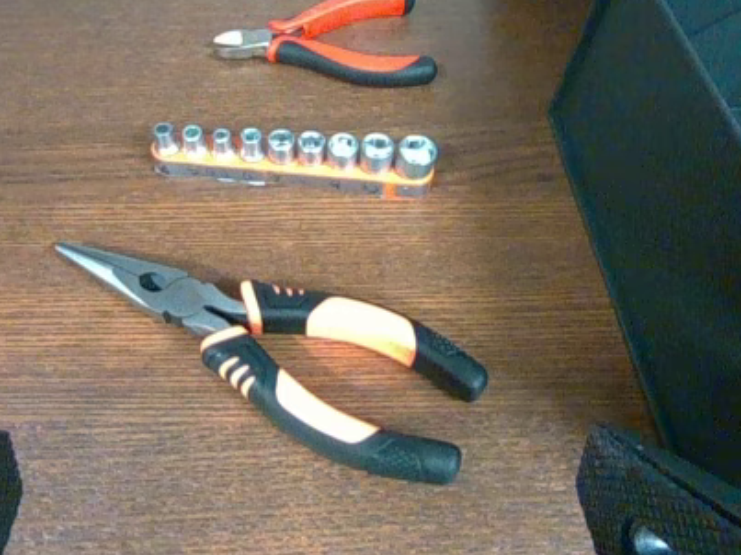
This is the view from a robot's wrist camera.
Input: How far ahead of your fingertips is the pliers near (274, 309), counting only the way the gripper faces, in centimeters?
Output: approximately 10.9 centimeters
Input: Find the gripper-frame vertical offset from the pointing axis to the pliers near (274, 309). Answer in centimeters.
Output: down by 4.0 centimeters
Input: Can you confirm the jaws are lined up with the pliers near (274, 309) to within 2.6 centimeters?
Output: no
